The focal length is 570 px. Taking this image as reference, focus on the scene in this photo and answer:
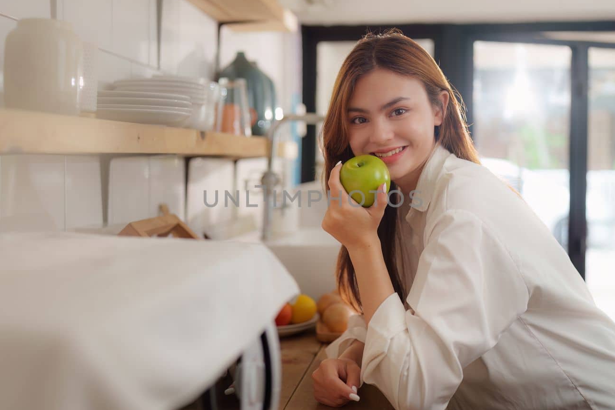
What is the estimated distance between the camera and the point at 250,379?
619 mm

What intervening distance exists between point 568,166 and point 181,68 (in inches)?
88.4

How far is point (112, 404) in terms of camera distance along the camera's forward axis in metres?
0.37

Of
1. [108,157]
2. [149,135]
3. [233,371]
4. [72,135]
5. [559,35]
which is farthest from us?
[559,35]

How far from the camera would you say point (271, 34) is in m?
2.77

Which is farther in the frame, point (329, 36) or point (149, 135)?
point (329, 36)

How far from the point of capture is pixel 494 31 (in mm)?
3004

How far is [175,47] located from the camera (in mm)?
1630

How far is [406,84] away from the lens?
1.27 metres

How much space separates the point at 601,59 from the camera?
10.4 feet

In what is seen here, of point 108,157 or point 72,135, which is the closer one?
point 72,135

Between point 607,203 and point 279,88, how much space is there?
2.00m

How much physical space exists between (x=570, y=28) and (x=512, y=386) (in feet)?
8.20

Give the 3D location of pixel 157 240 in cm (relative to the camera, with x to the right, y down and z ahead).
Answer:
(-18, 4, 69)

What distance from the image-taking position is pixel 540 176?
3.12m

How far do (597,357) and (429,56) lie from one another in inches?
28.2

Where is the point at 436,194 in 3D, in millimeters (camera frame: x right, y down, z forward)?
(246, -21, 1094)

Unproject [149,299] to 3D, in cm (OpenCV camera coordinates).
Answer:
(-12, 7, 44)

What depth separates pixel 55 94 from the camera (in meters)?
0.80

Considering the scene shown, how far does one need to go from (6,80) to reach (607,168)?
10.6 feet

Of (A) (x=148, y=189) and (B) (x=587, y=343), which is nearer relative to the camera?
(B) (x=587, y=343)

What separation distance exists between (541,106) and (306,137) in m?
1.31

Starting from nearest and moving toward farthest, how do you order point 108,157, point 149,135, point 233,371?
1. point 233,371
2. point 149,135
3. point 108,157
